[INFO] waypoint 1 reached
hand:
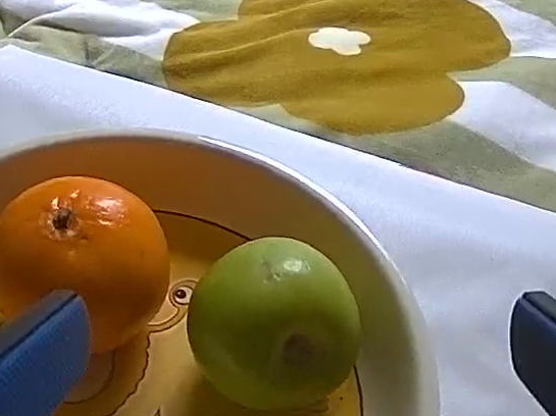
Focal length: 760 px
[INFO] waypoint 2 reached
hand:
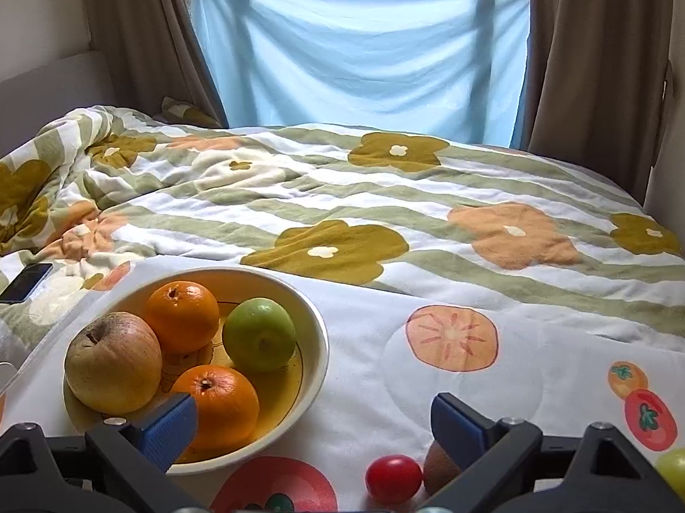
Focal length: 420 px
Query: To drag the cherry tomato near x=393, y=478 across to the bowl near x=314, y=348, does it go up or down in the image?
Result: up
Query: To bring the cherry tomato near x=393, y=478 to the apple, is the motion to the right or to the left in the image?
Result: left
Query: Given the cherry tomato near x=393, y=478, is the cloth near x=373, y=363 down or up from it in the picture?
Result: up
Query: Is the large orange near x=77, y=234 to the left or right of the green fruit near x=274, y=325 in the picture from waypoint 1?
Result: left
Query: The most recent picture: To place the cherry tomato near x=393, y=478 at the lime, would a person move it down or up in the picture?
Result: up
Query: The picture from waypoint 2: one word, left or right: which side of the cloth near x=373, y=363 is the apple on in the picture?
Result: left
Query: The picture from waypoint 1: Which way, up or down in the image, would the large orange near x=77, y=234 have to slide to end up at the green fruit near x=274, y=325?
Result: down
